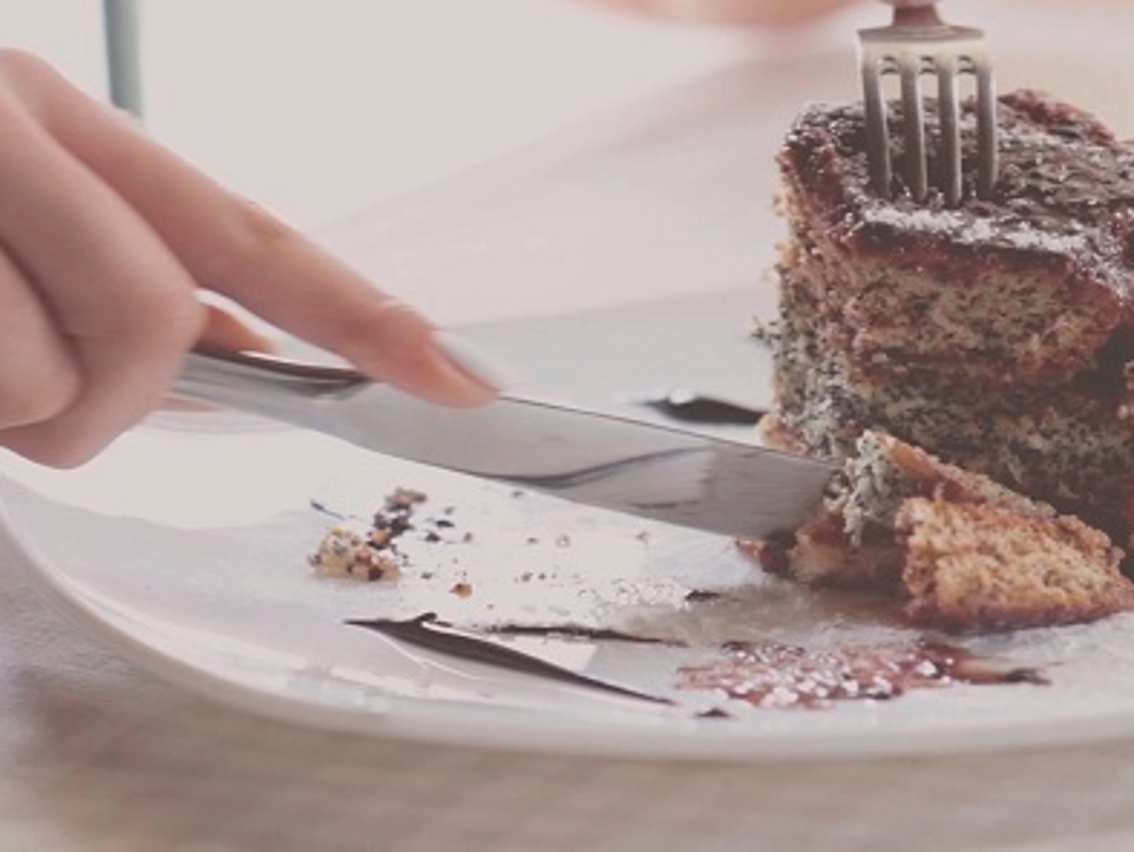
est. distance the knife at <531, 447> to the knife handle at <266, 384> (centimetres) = 4.7
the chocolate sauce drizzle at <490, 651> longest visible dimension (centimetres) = 5.4
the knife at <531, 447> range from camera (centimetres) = 55.4
